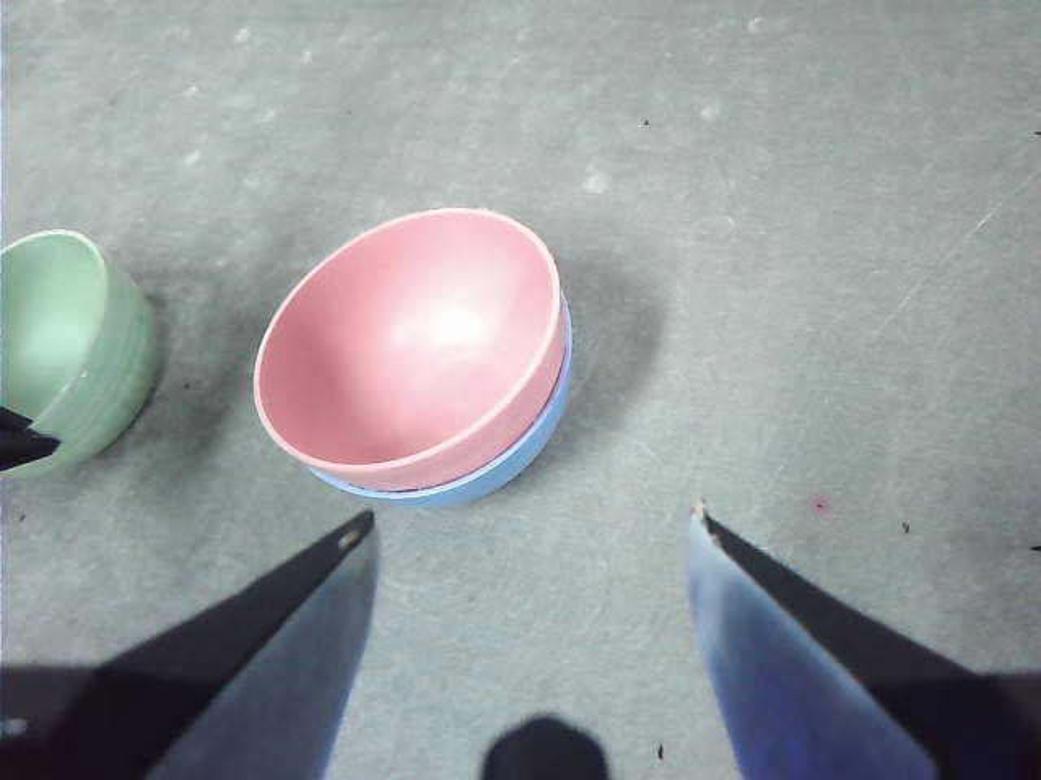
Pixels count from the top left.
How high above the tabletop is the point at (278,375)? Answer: About 3.2 inches.
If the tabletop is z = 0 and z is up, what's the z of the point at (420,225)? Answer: About 3.1 inches.
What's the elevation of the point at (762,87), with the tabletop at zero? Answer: About 0.0 inches.
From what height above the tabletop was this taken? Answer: About 13.9 inches.
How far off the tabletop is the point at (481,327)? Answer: About 0.8 inches.
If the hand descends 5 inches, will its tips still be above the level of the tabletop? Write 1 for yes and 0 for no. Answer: 1.
